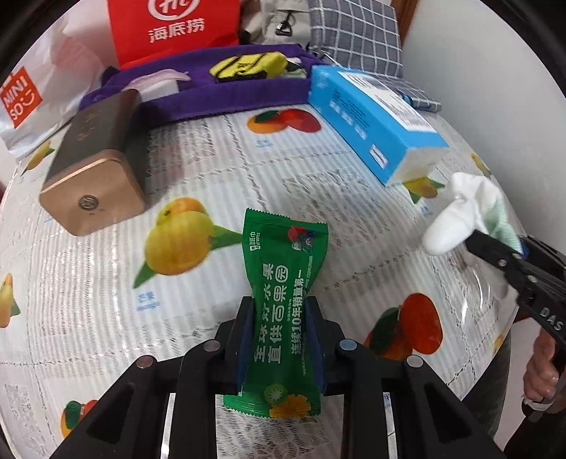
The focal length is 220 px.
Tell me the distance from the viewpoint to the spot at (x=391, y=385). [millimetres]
The spot at (x=391, y=385) sits about 58 mm away.

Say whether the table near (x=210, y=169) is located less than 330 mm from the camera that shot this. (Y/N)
Y

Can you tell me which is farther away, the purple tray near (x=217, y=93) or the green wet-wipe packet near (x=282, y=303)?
I think the purple tray.

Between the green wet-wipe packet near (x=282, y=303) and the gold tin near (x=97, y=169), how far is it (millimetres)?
I'd say 143 mm.

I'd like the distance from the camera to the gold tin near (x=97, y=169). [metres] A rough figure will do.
Somewhere near 0.10 m.

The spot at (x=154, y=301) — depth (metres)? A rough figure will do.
Close to 0.12 m.

